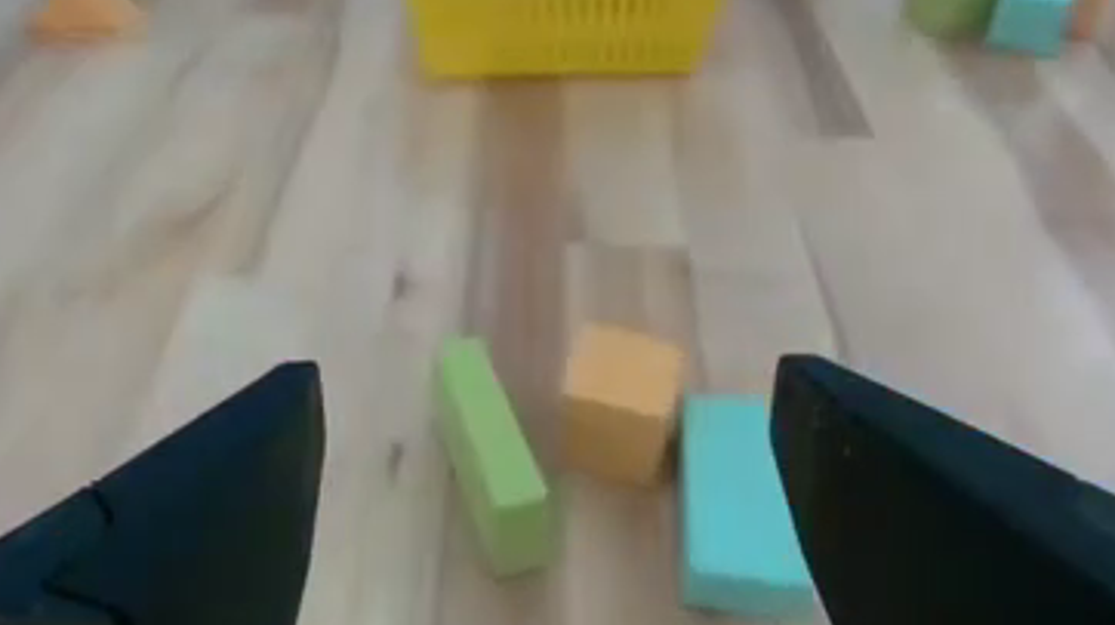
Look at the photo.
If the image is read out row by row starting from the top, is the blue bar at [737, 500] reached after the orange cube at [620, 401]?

yes

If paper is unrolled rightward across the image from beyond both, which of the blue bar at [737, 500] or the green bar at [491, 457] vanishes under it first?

the green bar

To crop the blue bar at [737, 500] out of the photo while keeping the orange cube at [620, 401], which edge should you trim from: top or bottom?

bottom

